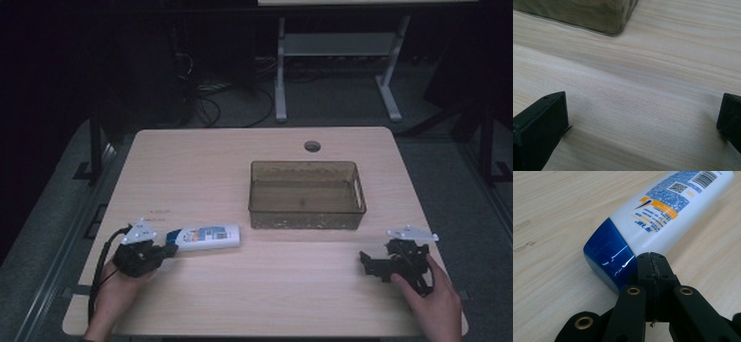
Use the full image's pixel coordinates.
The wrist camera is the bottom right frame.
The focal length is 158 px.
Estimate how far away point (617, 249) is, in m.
0.107
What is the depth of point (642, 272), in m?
0.080
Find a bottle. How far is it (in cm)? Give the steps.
Location: (663, 211)
Opposite edges: (639, 192), (678, 238)
Span in pixels = sqrt((678 - 639)^2 + (238 - 192)^2) = 60 px
Real span: about 5.0 cm
Depth = focal length * real span / span in pixels = 158 * 5.0 / 60 = 13.2 cm
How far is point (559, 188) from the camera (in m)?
0.179
